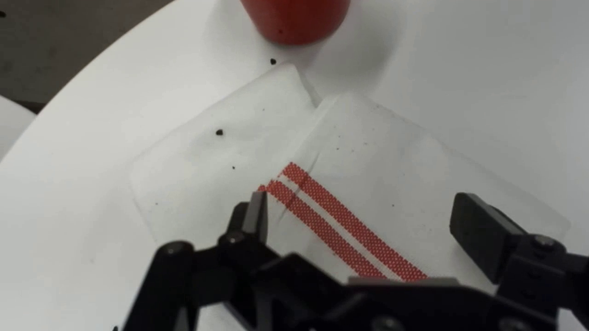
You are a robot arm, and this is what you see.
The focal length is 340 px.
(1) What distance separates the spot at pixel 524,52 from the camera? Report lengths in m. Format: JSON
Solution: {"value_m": 0.228}
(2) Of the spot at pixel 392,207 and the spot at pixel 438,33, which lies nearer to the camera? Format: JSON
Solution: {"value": "spot at pixel 392,207"}
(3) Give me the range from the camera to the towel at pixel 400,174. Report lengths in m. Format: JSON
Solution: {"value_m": 0.208}
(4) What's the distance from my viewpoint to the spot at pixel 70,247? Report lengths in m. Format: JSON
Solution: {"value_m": 0.274}
